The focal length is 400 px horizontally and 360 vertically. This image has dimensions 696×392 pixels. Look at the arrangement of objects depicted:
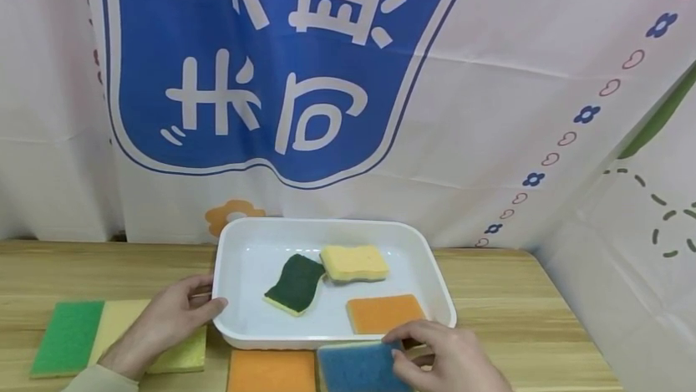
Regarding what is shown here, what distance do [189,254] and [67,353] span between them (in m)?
0.242

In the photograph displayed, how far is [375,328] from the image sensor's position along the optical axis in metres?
0.615

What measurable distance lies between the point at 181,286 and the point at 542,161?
0.599 meters

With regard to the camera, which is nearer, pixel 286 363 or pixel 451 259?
pixel 286 363

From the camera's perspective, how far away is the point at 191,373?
1.674 ft

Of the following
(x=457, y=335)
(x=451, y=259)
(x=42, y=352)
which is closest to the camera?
(x=457, y=335)

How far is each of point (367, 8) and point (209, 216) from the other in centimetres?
41.6

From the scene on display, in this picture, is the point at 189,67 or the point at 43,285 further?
the point at 43,285

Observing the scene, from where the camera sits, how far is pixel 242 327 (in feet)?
1.906

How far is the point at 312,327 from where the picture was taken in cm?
59.4

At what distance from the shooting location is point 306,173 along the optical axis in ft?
2.038

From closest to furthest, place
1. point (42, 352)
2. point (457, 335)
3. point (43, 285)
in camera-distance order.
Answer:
point (457, 335) < point (42, 352) < point (43, 285)

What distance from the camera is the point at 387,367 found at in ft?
1.548

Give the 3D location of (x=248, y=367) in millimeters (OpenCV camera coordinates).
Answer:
(-134, 258, 522)

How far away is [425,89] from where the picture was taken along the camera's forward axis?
0.550 meters

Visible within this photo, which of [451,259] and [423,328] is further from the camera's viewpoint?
[451,259]

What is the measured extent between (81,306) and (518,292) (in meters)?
0.724

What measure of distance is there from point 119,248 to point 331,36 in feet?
1.689

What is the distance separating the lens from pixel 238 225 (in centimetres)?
66.8

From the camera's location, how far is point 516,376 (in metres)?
0.619

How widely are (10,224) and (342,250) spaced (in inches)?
22.02

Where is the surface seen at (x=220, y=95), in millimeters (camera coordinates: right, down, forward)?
(-160, -141, 495)

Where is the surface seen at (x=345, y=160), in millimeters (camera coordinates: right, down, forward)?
(-5, -59, 620)
